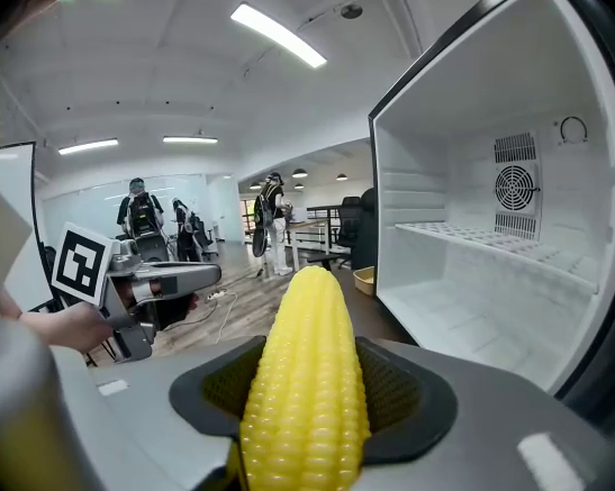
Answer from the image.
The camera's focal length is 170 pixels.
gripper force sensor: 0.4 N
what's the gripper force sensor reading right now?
the gripper force sensor reads 0.4 N.
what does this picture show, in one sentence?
it's a wide-angle view of a gripper holding a yellow corn cob next to an open white fridge-like box, with people in a bright room in the background.
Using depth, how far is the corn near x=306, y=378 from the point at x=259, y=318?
177.0 cm
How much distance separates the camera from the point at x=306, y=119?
305.8 cm
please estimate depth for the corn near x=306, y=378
7.4 cm
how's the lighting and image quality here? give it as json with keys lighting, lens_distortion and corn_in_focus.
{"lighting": "bright, indoor ceiling lights", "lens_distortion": "strong wide-angle curve", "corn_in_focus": true}
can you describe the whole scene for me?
a gripper is holding a yellow ear of corn in front of an open, empty white fridge-like compartment with a shelf and a small fan vent. on the left, a hand is holding another gripper device with a black and white square marker on it. behind that is a bright room with a wood-look floor, ceiling lights and a few people standing around wearing backpack-like gear.
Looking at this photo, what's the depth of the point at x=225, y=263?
362.4 cm
